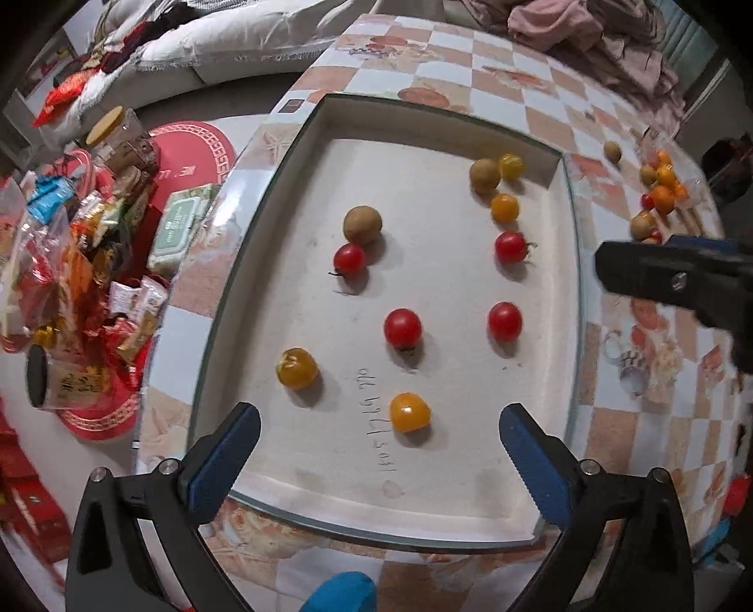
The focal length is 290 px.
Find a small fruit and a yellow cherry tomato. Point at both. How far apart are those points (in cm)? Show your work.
Small fruit: pixel (409, 411), depth ≈ 14.5 cm
Yellow cherry tomato: pixel (506, 209), depth ≈ 17.7 cm
Offset in the image plane ≈ 14.4 cm
Depth offset = 17.7 - 14.5 = 3.2 cm
Distance = √(offset in the image plane² + depth offset²) = √(14.4² + 3.2²) = 14.8 cm
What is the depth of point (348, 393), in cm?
16.2
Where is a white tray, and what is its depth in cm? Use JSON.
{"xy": [315, 470], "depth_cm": 15.1}
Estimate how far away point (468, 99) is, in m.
0.231
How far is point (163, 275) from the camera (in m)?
0.329
